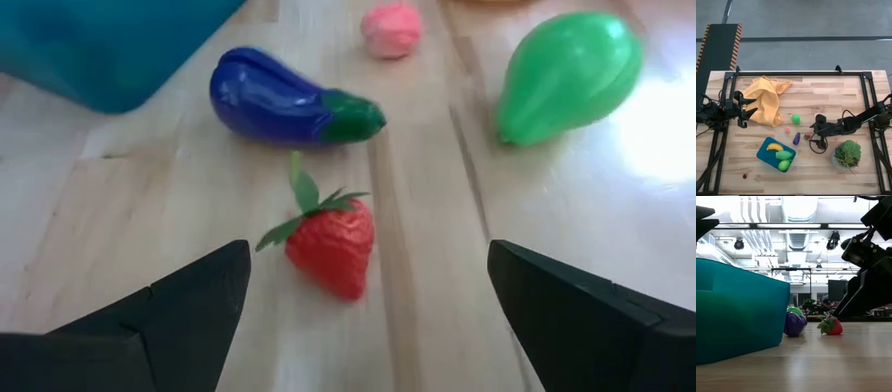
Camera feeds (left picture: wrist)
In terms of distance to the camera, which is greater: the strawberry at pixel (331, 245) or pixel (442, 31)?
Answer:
pixel (442, 31)
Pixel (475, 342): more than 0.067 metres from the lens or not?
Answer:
yes
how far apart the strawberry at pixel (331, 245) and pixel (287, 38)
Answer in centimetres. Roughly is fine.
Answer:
14
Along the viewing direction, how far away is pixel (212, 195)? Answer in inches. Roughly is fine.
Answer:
6
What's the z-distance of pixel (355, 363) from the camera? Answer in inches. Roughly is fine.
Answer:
5
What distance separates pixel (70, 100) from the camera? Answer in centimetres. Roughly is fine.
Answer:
17
